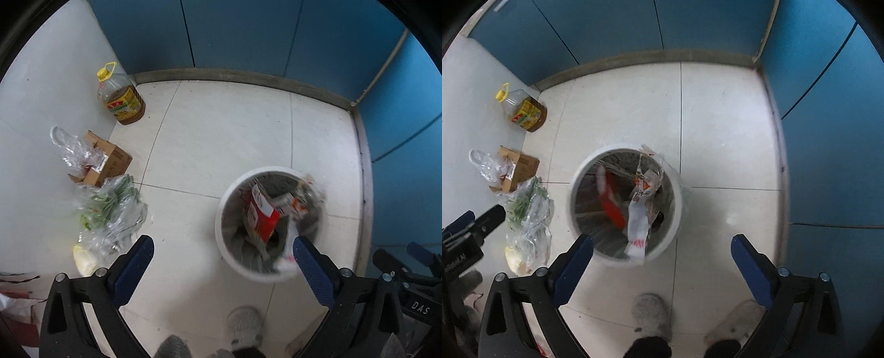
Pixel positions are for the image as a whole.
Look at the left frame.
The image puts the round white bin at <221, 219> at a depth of 35 centimetres.
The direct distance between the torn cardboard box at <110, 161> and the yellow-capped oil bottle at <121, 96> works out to 30 centimetres.
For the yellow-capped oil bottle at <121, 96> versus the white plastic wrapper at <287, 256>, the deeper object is the yellow-capped oil bottle.
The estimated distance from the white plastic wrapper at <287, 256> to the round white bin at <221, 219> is 18 centimetres.
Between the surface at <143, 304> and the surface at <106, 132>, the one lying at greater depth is the surface at <106, 132>.
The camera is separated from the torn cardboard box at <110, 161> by 54 centimetres.
